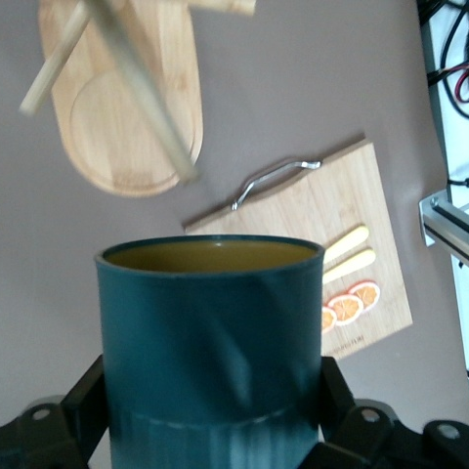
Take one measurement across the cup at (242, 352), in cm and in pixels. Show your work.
Real size ≈ 6.7 cm
Endpoints: (104, 352), (319, 352)
Apparent size = 319 − 104 = 215 px
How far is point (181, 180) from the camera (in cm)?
41.9
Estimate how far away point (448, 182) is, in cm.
50.5
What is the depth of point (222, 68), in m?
0.37
